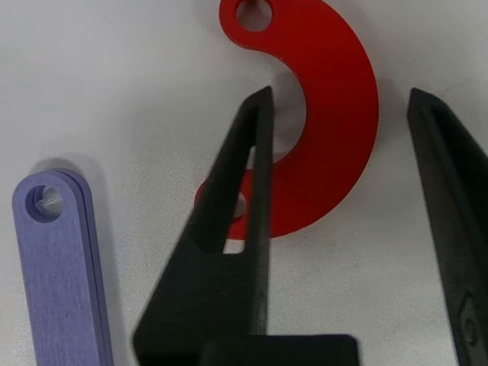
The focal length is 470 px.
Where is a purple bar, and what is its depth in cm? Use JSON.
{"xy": [61, 282], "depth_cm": 12.5}
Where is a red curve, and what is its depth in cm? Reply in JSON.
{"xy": [319, 115], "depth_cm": 12.2}
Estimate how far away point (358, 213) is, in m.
0.13
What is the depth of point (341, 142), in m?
0.12
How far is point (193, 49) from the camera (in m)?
0.13
